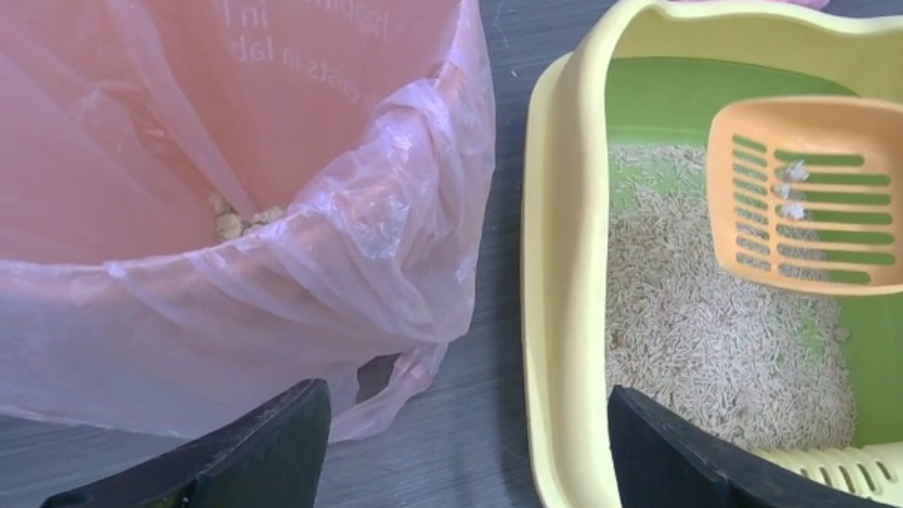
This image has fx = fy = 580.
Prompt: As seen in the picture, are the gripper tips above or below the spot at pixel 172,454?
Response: above

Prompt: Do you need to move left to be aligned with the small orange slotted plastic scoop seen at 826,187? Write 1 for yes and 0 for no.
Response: 0

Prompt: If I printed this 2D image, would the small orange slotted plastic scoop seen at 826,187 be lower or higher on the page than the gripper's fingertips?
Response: higher

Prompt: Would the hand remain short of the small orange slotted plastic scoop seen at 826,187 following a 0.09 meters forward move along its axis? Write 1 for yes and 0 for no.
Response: 1

